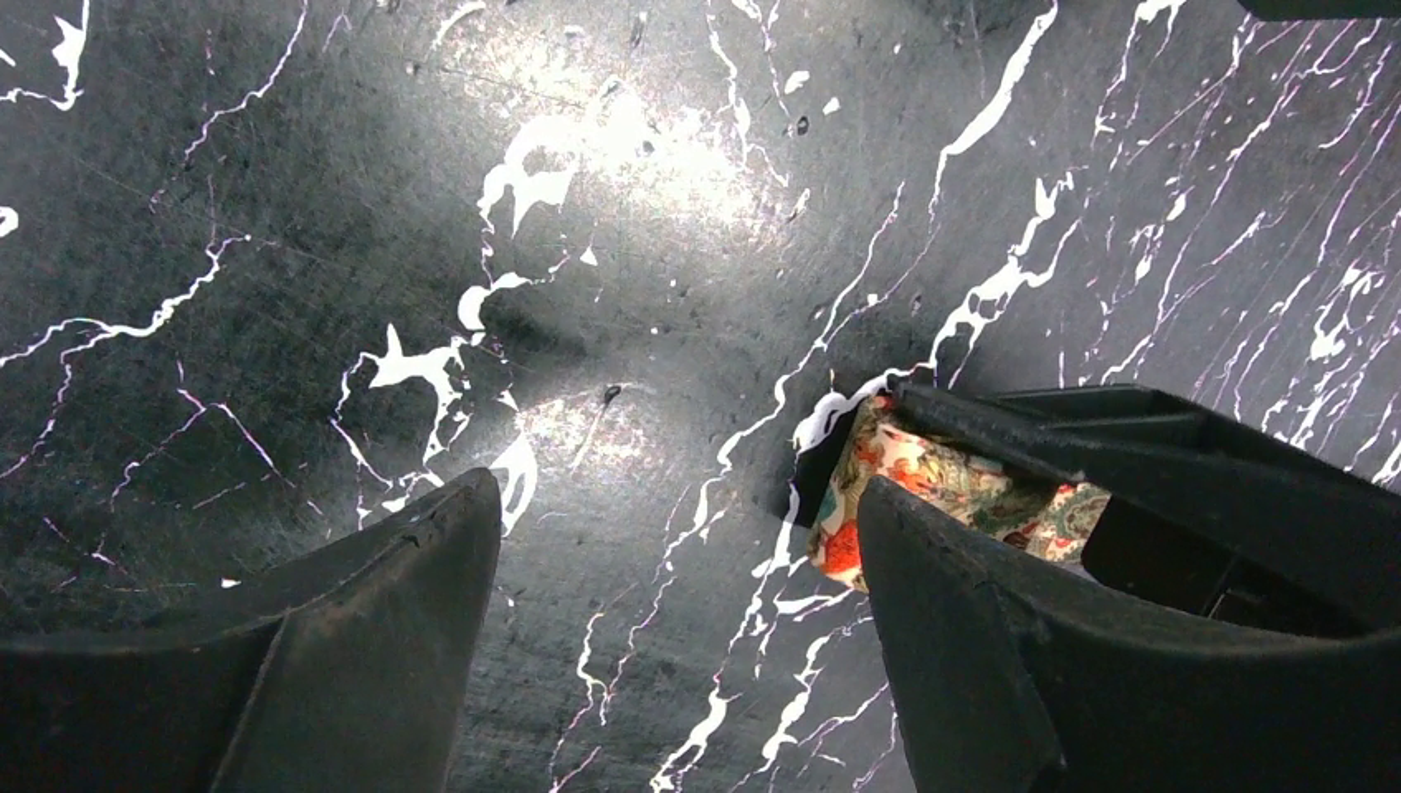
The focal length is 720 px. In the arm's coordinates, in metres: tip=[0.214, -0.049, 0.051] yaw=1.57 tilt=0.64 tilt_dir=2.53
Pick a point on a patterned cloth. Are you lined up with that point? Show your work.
Patterned cloth: pixel (1038, 516)
Going straight down, the gripper lands at: (617, 421)
Error right in the picture ≈ 0.111 m
Error up in the picture ≈ -0.032 m
Picture right, in the arm's axes = (cos(yaw), sin(yaw)) = (cos(1.57), sin(1.57)) = (0.001, 1.000)
Picture up, in the arm's axes = (-sin(yaw), cos(yaw)) = (-1.000, 0.001)
Move = error right × picture right + error up × picture up = 0.111 × (0.001, 1.000) + (-0.032) × (-1.000, 0.001) = (0.032, 0.111) m
Goal = tip + move = (0.214, -0.049) + (0.032, 0.111) = (0.246, 0.062) m
Length of the move = √(0.032² + 0.111²) = 0.116 m
Lined up (within 0.02 m)? 0.116 ≥ 0.02, so no
